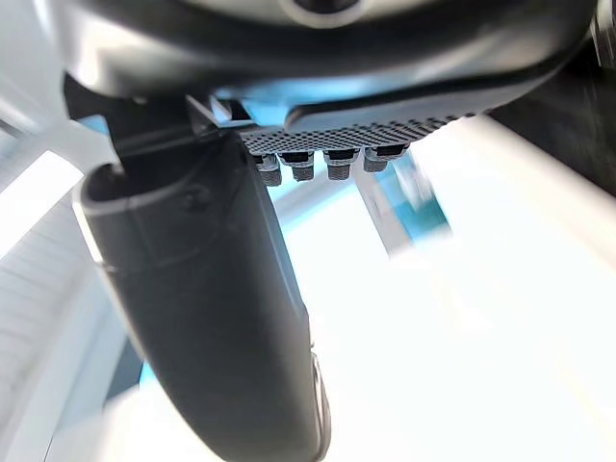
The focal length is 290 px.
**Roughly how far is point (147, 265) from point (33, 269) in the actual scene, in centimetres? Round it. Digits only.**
245

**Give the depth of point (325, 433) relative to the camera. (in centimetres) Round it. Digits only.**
9

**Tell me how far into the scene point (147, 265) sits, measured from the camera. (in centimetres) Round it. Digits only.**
5

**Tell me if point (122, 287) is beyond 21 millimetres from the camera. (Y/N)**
Y.

